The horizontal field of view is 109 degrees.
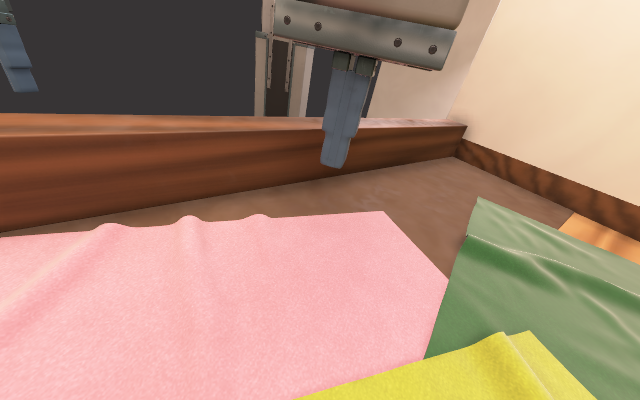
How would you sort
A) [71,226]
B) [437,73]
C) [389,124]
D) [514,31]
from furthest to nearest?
1. [437,73]
2. [514,31]
3. [389,124]
4. [71,226]

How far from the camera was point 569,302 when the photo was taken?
263 millimetres

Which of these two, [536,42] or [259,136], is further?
[536,42]

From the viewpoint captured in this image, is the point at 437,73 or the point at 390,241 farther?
the point at 437,73

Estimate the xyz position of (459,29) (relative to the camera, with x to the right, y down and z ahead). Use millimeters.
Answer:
(833, -1018, 1378)

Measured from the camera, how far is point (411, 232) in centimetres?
31.9

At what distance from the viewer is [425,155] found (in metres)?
0.571

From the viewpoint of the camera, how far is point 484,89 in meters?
0.572

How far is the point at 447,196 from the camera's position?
1.429 ft

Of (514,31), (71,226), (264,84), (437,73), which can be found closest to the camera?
(71,226)

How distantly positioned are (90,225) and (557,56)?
2.655 feet

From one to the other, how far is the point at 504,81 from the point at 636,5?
188 mm

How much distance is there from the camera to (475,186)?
1.648ft

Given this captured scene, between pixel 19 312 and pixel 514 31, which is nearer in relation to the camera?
pixel 19 312

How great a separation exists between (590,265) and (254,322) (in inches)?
18.34

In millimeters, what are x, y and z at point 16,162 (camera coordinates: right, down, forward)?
(-251, -31, 191)

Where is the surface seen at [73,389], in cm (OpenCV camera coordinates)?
(-14.2, 10.9, 13.3)

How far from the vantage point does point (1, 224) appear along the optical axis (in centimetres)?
20.6

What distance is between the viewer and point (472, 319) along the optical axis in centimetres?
21.8

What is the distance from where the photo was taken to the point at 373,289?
22.8cm

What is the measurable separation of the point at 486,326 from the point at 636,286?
287mm

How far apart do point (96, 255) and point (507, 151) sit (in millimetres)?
759

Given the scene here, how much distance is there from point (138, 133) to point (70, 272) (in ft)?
0.432
